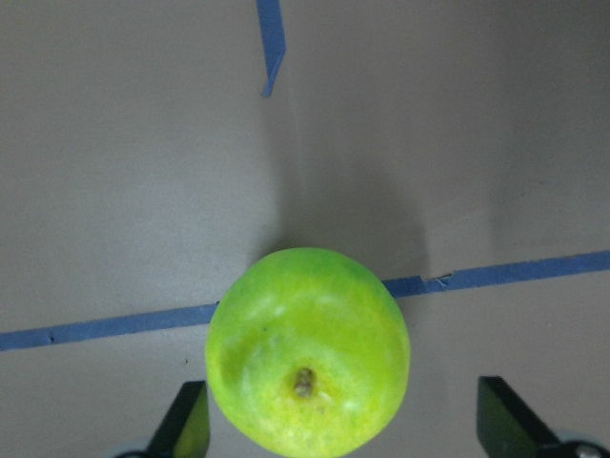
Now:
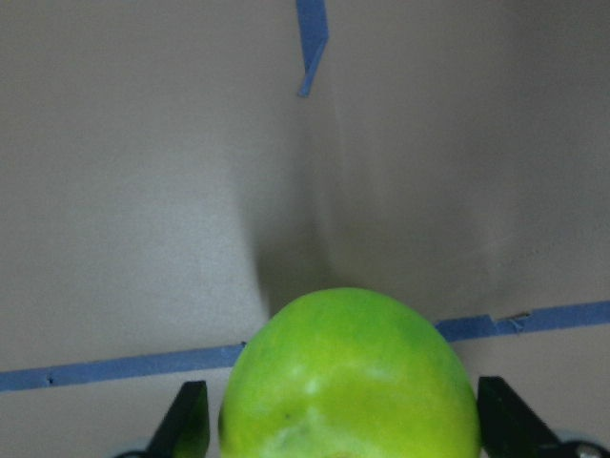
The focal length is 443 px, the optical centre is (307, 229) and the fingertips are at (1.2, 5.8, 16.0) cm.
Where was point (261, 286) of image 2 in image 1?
[233, 253]
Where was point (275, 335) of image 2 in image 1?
[252, 276]
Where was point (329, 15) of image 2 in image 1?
[286, 32]
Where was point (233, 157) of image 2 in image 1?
[210, 146]
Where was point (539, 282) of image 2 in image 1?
[459, 248]
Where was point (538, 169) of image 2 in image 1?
[454, 156]
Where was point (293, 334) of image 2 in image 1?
[266, 273]
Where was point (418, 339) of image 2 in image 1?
[362, 276]
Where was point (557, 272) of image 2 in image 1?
[472, 240]
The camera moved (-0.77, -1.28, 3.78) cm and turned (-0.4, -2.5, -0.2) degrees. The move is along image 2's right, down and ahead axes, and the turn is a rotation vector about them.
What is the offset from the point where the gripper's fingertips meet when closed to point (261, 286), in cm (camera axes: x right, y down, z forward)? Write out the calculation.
Match in image 1: (233, 253)
Lens distortion: small
With the camera's turn undone = (233, 253) rotated by (0.4, 2.5, 0.2) degrees = (253, 250)
Shift in y = 250 - 286 = -36 px
Pixels from centre = 250 - 229 = 21 px
Depth = (focal length * move down - pixels from centre * move ahead) / shift = (443 * (-1.28) - 21 * 3.78) / (-36) = (-567.04 - 79.38) / (-36) = -646.42 / (-36) = 18.0 cm
Right of the camera = (x - centre x) * depth / focal length = (261 - 307) * 18.0 / 443 = -1.9 cm
Down from the camera = (y - centre y) * depth / focal length = (286 - 229) * 18.0 / 443 = 2.3 cm
Offset = (right, down, depth) - fingertips = (-1.9, 2.3, 18.0) - (1.2, 5.8, 16.0) = (-3.1, -3.5, 2.0) cm
Between the fingers? no
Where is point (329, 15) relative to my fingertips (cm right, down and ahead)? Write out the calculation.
Match in image 1: (286, 32)
Lens distortion: small
With the camera's turn undone = (286, 32) rotated by (0.4, 2.5, 0.2) degrees = (306, 28)
Shift in x = 306 - 329 = -23 px
Pixels from centre = 306 - 307 = -1 px
Depth = (focal length * move right - pixels from centre * move ahead) / shift = (443 * (-0.77) - (-1) * 3.78) / (-23) = (-341.11 - (-3.78)) / (-23) = -337.33 / (-23) = 14.7 cm
Right of the camera = (x - centre x) * depth / focal length = (329 - 307) * 14.7 / 443 = 0.7 cm
Down from the camera = (y - centre y) * depth / focal length = (15 - 229) * 14.7 / 443 = -7.1 cm
Offset = (right, down, depth) - fingertips = (0.7, -7.1, 14.7) - (1.2, 5.8, 16.0) = (-0.5, -12.9, -1.3) cm
Between the fingers? no
